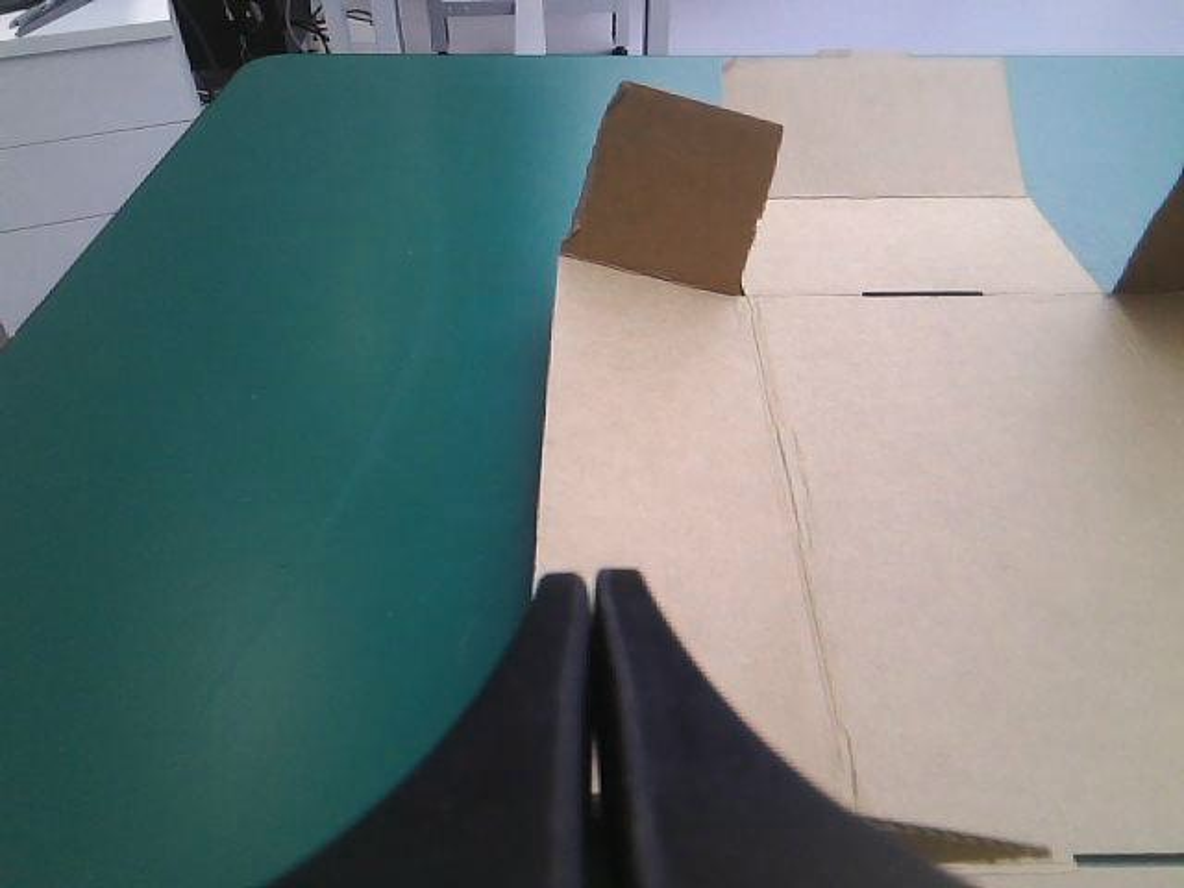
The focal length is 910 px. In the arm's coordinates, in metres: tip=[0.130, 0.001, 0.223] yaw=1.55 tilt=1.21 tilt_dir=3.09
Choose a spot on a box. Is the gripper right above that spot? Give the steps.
Box: pixel (874, 435)
Where the gripper would land: below the image
Gap right in the image ≈ 0.134 m
Gap up in the image ≈ 0.210 m
Image right, in the arm's axes = (cos(yaw), sin(yaw)) = (cos(1.55), sin(1.55)) = (0.021, 1.000)
Image up, in the arm's axes = (-sin(yaw), cos(yaw)) = (-1.000, 0.021)
Move = gap right * image right + gap up * image up = 0.134 * (0.021, 1.000) + 0.210 * (-1.000, 0.021) = (-0.207, 0.138) m
Goal = tip + move = (0.130, 0.001) + (-0.207, 0.138) = (-0.077, 0.139) m
Length of the move = sqrt((-0.207)^2 + 0.138^2) = 0.249 m
Lined up (within 0.02 m)? 0.249 >= 0.02, so no
